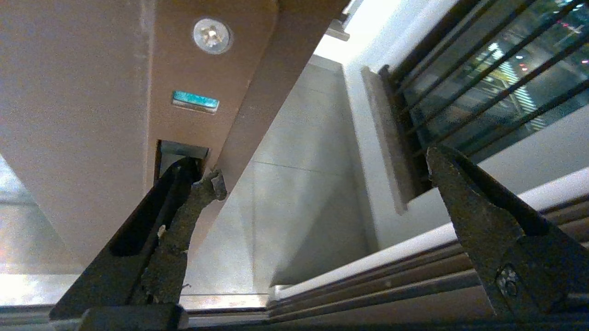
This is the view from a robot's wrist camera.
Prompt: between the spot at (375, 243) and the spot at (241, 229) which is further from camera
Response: the spot at (375, 243)

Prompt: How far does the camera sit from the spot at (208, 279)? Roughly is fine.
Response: 1.1 m

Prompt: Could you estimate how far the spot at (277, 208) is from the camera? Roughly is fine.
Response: 1.3 m

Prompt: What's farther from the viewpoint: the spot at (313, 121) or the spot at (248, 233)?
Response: the spot at (313, 121)

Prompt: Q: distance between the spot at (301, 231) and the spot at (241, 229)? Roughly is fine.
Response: 0.3 m

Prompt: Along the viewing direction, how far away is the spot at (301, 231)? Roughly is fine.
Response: 1.3 m

